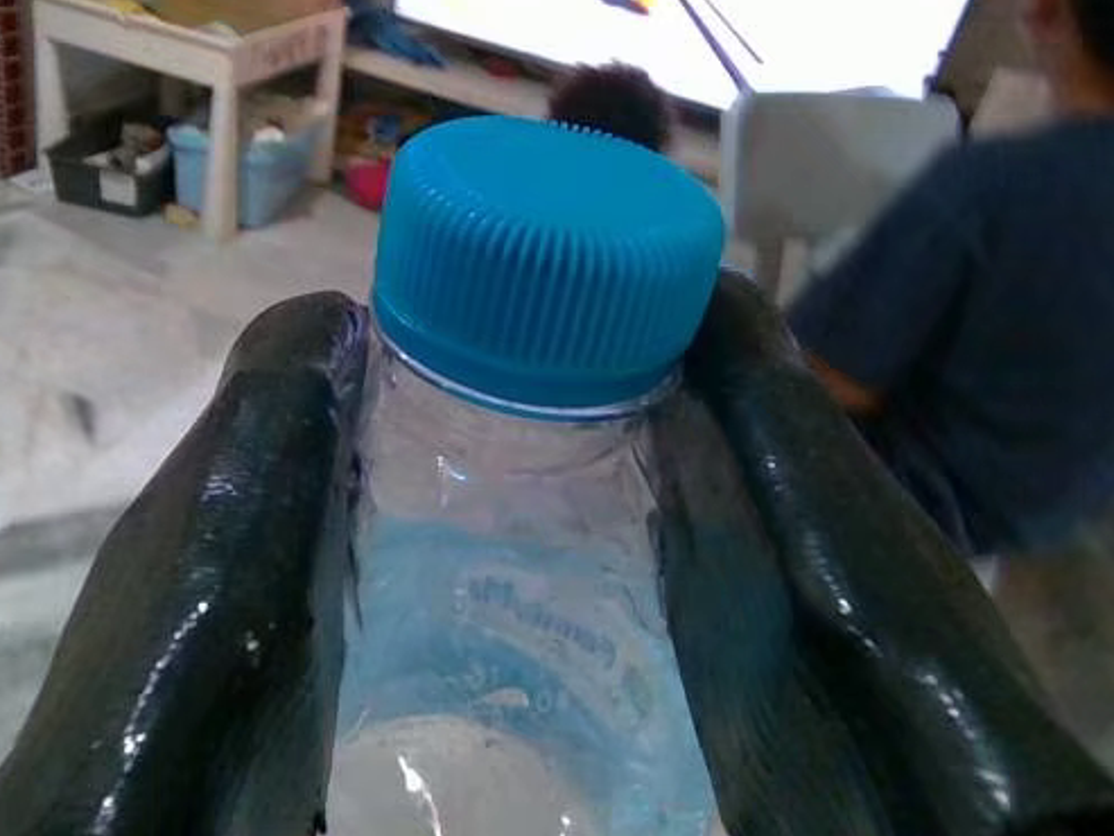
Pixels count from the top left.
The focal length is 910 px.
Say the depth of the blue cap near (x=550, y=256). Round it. ~7 cm
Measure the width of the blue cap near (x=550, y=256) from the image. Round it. ~3 cm
